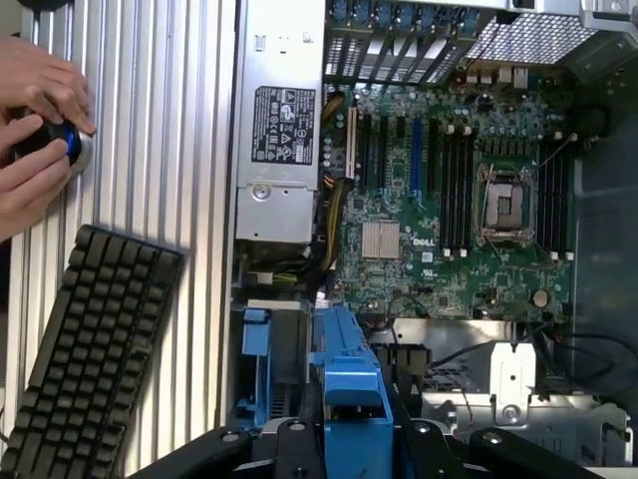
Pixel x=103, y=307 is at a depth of 44.0 cm.
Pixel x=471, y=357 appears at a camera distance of 44.9 cm.
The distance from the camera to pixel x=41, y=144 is 43.5 cm.
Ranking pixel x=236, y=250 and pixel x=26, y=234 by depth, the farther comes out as pixel x=26, y=234.
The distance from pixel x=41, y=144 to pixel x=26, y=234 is 11.2 cm.
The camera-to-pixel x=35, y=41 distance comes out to 47.7 cm.
